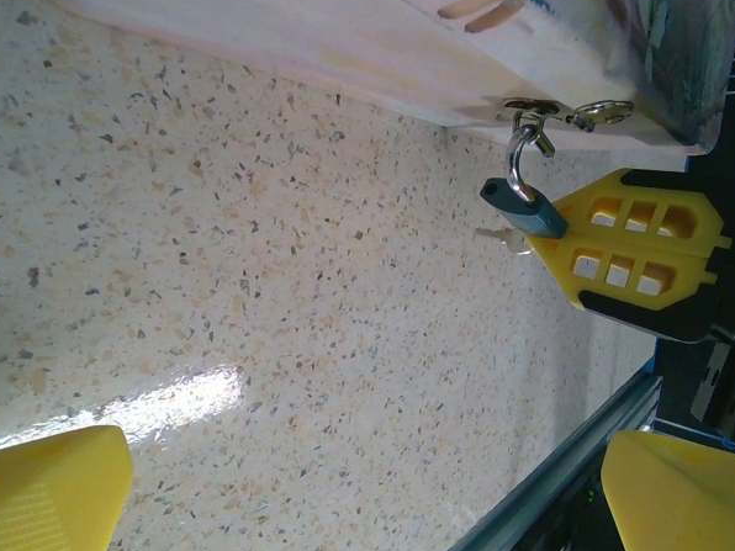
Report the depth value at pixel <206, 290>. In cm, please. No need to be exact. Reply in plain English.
From the viewpoint of this photo, pixel <206, 290> is 14 cm away.
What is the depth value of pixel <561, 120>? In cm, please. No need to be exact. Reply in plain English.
The distance between the lens and pixel <561, 120> is 14 cm.
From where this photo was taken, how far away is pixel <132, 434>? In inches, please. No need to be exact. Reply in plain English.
Looking through the camera, pixel <132, 434> is about 5 in away.
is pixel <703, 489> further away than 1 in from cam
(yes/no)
yes
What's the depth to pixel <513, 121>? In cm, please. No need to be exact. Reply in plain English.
The z-distance from the camera to pixel <513, 121> is 15 cm.
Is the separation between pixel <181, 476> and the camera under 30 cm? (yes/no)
yes
